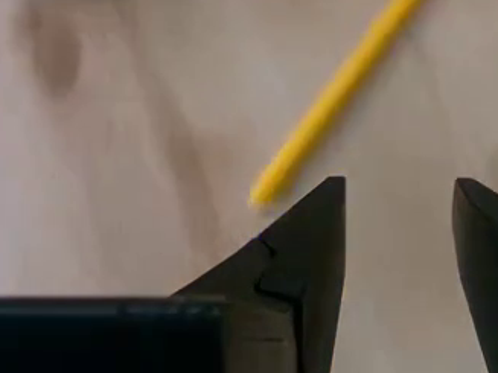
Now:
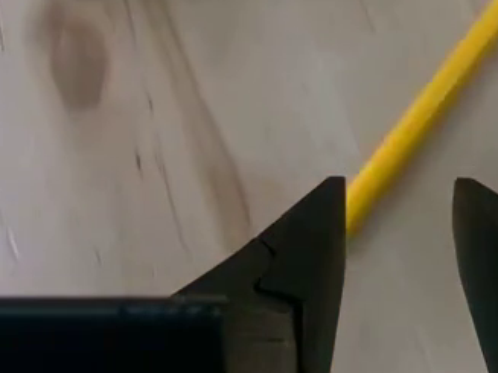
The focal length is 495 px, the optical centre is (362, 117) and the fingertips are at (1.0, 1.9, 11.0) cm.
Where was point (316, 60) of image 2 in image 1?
[255, 44]
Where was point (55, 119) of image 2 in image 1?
[39, 106]
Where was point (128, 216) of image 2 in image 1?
[103, 186]
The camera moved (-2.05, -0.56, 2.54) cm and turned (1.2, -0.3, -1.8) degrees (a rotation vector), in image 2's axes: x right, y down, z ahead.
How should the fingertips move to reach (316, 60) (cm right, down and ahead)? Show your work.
Match in image 1: (255, 44)
Lens distortion: small
With the camera's turn undone = (255, 44) rotated by (-1.2, 0.3, 1.8) degrees = (260, 51)
Parallax in x = 260 - 316 = -56 px
Pixels from centre = 260 - 362 = -102 px
Depth = (focal length × move right - pixels from centre × move ahead) / parallax = (495 × (-2.05) - (-102) × 2.54) / (-56) = (-1014.75 - (-259.08)) / (-56) = -755.67 / (-56) = 13.5 cm
Right of the camera = (x - centre x) × depth / focal length = (316 - 362) × 13.5 / 495 = -1.3 cm
Down from the camera = (y - centre y) × depth / focal length = (60 - 117) × 13.5 / 495 = -1.6 cm
Offset = (right, down, depth) - fingertips = (-1.3, -1.6, 13.5) - (1.0, 1.9, 11.0) = (-2.3, -3.5, 2.5) cm
Between the fingers? no
